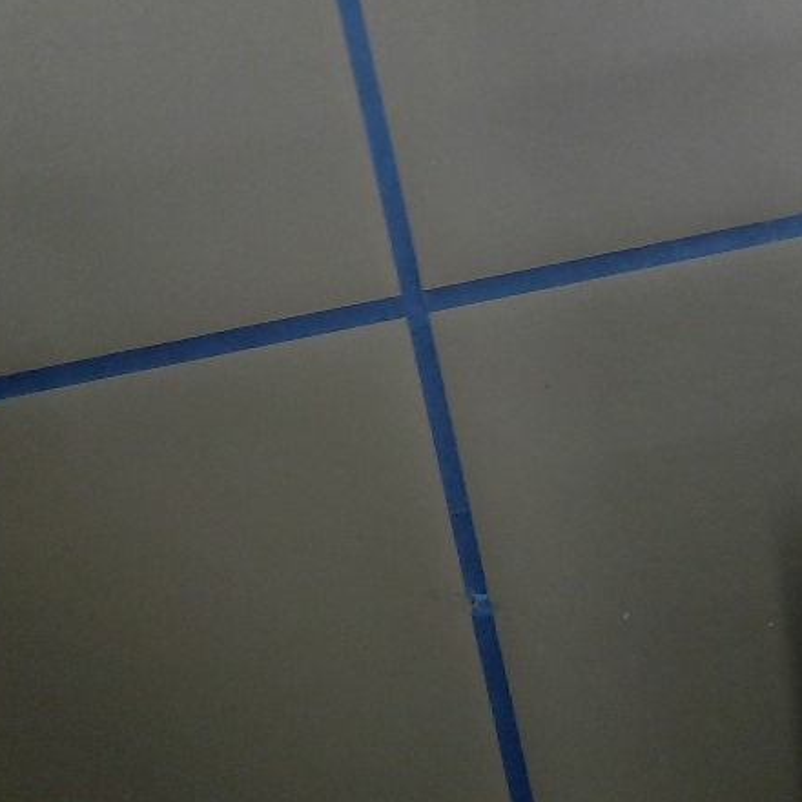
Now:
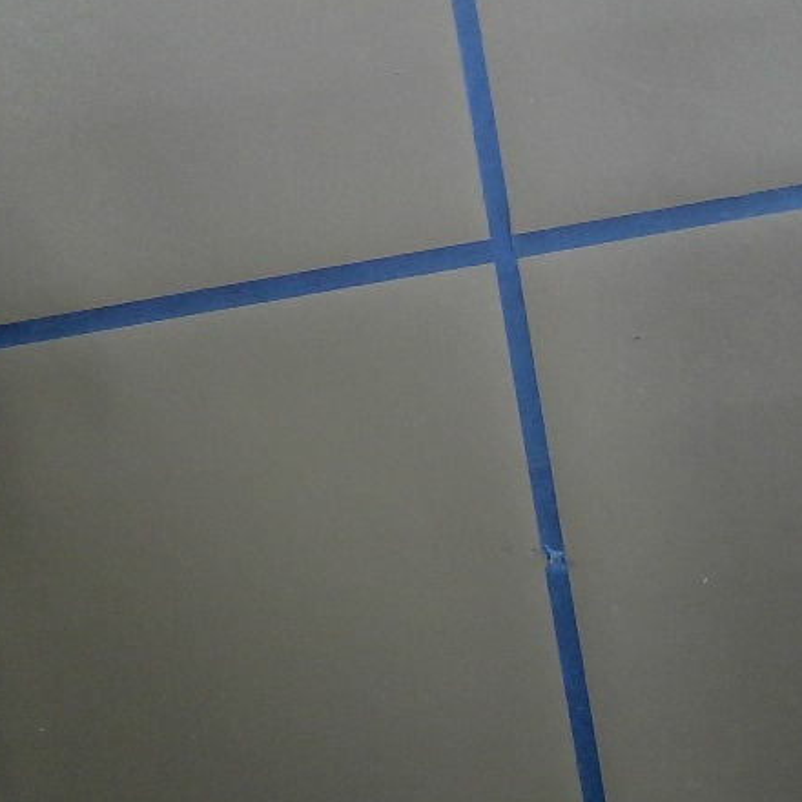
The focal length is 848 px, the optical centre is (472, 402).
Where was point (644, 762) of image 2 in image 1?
[575, 801]
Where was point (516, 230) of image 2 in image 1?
[426, 286]
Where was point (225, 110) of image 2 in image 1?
[137, 179]
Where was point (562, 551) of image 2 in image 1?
[486, 594]
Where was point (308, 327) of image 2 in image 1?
[227, 387]
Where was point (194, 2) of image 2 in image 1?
[103, 76]
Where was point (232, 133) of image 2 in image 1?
[145, 202]
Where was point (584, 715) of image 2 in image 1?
[514, 757]
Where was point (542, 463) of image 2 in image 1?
[462, 511]
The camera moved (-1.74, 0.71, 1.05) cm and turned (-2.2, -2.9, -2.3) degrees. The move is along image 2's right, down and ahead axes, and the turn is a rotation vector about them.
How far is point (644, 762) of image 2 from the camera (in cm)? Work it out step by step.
Same point in image 1: (575, 801)
Lens distortion: small
Corrected for the turn = (575, 801) rotated by (2.2, 2.9, 2.3) degrees = (601, 769)
Disparity in x = 601 - 644 = -43 px
Pixels from centre = 601 - 472 = 129 px
Depth = (focal length * move right - pixels from centre * move ahead) / disparity = (848 * (-1.74) - 129 * 1.05) / (-43) = (-1475.52 - 135.45) / (-43) = -1610.97 / (-43) = 37.5 cm
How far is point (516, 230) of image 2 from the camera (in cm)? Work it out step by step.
Same point in image 1: (426, 286)
Lens distortion: small
Corrected for the turn = (426, 286) rotated by (2.2, 2.9, 2.3) degrees = (474, 252)
Disparity in x = 474 - 516 = -42 px
Pixels from centre = 474 - 472 = 2 px
Depth = (focal length * move right - pixels from centre * move ahead) / disparity = (848 * (-1.74) - 2 * 1.05) / (-42) = (-1475.52 - 2.1) / (-42) = -1477.62 / (-42) = 35.2 cm
